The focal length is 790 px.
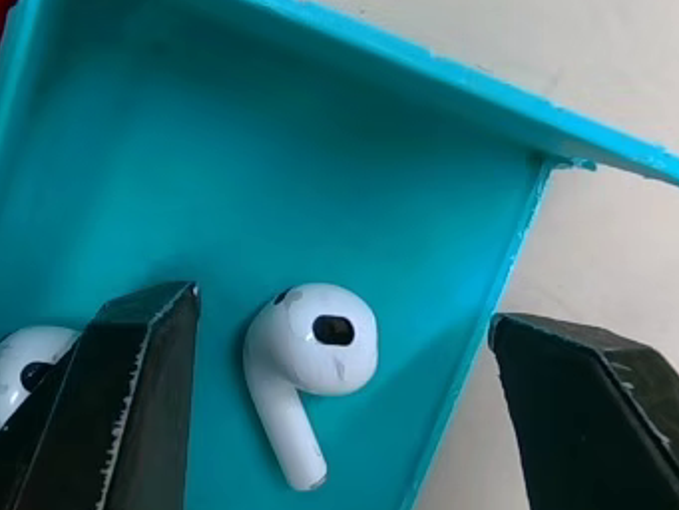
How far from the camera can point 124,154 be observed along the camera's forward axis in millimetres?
96

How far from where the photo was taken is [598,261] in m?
0.117

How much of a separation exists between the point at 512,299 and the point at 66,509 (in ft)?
0.235

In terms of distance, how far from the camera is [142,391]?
2.88 inches

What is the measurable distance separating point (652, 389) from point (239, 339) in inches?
2.04

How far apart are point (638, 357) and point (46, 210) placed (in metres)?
0.069

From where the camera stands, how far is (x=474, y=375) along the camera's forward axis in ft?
0.372

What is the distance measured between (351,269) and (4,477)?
5.3cm

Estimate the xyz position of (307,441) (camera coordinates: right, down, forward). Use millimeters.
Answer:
(-4, 25, 103)

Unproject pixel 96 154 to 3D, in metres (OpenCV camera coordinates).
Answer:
(-0.030, -0.012, 0.095)

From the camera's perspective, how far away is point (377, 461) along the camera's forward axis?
11.1 centimetres

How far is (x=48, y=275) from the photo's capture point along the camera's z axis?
3.77 inches

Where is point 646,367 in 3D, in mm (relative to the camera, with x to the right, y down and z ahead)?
(30, 11, 79)

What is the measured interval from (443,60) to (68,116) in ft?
0.152

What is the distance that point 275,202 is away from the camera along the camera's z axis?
0.102m

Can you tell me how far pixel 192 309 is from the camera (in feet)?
0.327

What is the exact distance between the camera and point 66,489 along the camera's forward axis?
0.204 feet
